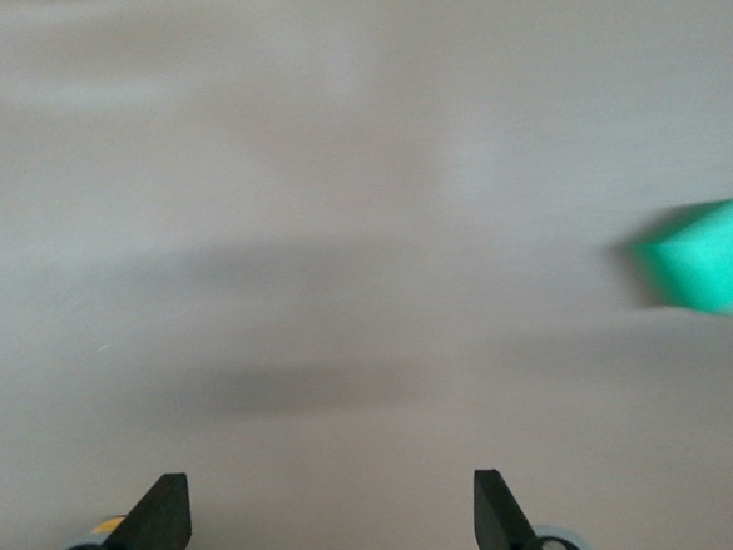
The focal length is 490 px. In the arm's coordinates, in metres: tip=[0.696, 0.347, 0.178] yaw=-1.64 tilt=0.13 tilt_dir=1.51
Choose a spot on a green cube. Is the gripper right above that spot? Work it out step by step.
Green cube: pixel (702, 258)
Going straight down, the gripper lands at: (379, 356)
Gap right in the image ≈ 0.183 m
Gap up in the image ≈ 0.069 m
Image right, in the arm's axes = (cos(yaw), sin(yaw)) = (cos(-1.64), sin(-1.64)) = (-0.069, -0.998)
Image up, in the arm's axes = (-sin(yaw), cos(yaw)) = (0.998, -0.069)
Move = gap right * image right + gap up * image up = 0.183 * (-0.069, -0.998) + 0.069 * (0.998, -0.069) = (0.056, -0.187) m
Target = tip + move = (0.696, 0.347) + (0.056, -0.187) = (0.752, 0.160) m
Length of the move = sqrt(0.056^2 + (-0.187)^2) = 0.195 m
Lined up (within 0.02 m)? 0.195 >= 0.02, so no
